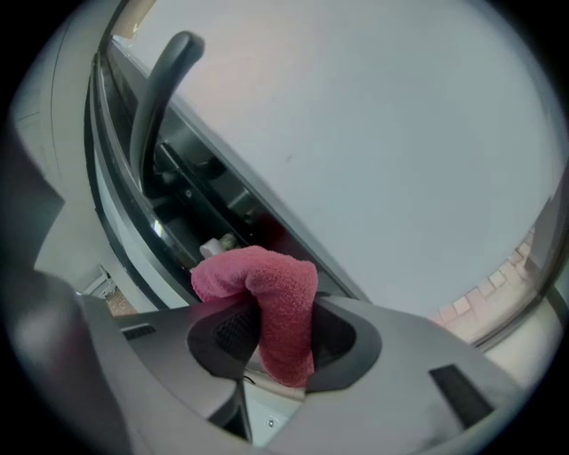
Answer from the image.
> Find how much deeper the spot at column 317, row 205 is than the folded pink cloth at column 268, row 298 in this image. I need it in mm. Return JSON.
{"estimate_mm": 27}
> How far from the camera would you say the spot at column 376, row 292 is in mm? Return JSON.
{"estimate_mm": 134}
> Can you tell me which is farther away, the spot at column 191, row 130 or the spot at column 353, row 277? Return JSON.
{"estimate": "spot at column 353, row 277"}
